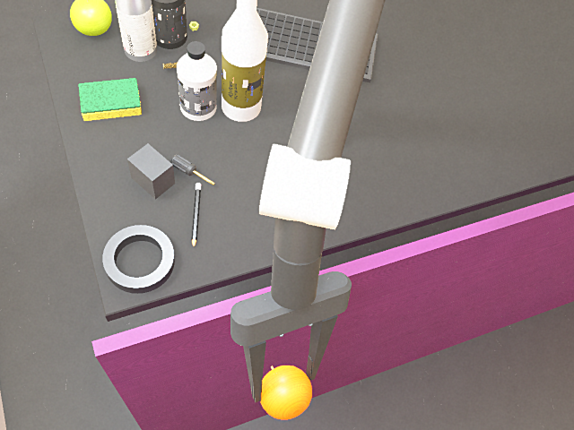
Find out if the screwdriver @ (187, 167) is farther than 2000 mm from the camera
no
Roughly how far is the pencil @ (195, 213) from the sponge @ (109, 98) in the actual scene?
278 mm
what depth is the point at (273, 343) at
1013 mm
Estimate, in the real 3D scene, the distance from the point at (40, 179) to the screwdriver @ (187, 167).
1000 mm
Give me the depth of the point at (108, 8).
1194 mm
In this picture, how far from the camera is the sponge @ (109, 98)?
1121 mm
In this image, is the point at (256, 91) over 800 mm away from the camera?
yes
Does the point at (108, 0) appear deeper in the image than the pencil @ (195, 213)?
yes
